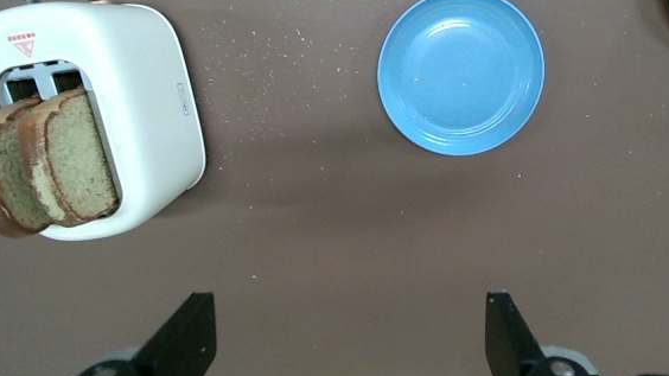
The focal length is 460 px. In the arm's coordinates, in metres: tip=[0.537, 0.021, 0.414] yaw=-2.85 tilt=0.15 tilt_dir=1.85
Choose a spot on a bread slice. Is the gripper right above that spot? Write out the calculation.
Bread slice: at (59, 140)
Where the gripper would land: (372, 97)
Gap right in the picture ~ -0.246 m
Gap up in the picture ~ 0.008 m, after correcting for the viewing angle (in raw pixels, the point is below the landing spot)
Picture right, in the arm's axes = (cos(yaw), sin(yaw)) = (cos(-2.85), sin(-2.85)) = (-0.958, -0.287)
Picture up, in the arm's axes = (-sin(yaw), cos(yaw)) = (0.287, -0.958)
Move = gap right * picture right + gap up * picture up = -0.246 * (-0.958, -0.287) + 0.008 * (0.287, -0.958) = (0.238, 0.063) m
New position = tip + move = (0.537, 0.021) + (0.238, 0.063) = (0.775, 0.084) m
Distance to move = sqrt(0.238**2 + 0.063**2) = 0.246 m
Lined up (within 0.02 m)? 0.246 >= 0.02, so no
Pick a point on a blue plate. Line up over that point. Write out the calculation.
Blue plate: at (460, 69)
Where the gripper would land: (372, 97)
Gap right in the picture ~ 0.108 m
Gap up in the picture ~ 0.033 m
Picture right, in the arm's axes = (cos(yaw), sin(yaw)) = (cos(-2.85), sin(-2.85)) = (-0.958, -0.287)
Picture up, in the arm's axes = (-sin(yaw), cos(yaw)) = (0.287, -0.958)
Move = gap right * picture right + gap up * picture up = 0.108 * (-0.958, -0.287) + 0.033 * (0.287, -0.958) = (-0.094, -0.063) m
New position = tip + move = (0.537, 0.021) + (-0.094, -0.063) = (0.443, -0.042) m
Distance to move = sqrt((-0.094)**2 + (-0.063)**2) = 0.113 m
Lined up to begin with (within 0.02 m)? 0.113 >= 0.02, so no
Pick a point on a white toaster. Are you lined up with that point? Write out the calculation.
White toaster: at (120, 51)
Where the gripper would land: (372, 97)
Gap right in the picture ~ -0.228 m
Gap up in the picture ~ 0.073 m
Picture right, in the arm's axes = (cos(yaw), sin(yaw)) = (cos(-2.85), sin(-2.85)) = (-0.958, -0.287)
Picture up, in the arm's axes = (-sin(yaw), cos(yaw)) = (0.287, -0.958)
Move = gap right * picture right + gap up * picture up = -0.228 * (-0.958, -0.287) + 0.073 * (0.287, -0.958) = (0.239, -0.004) m
New position = tip + move = (0.537, 0.021) + (0.239, -0.004) = (0.776, 0.017) m
Distance to move = sqrt(0.239**2 + (-0.004)**2) = 0.239 m
Lined up (within 0.02 m)? 0.239 >= 0.02, so no
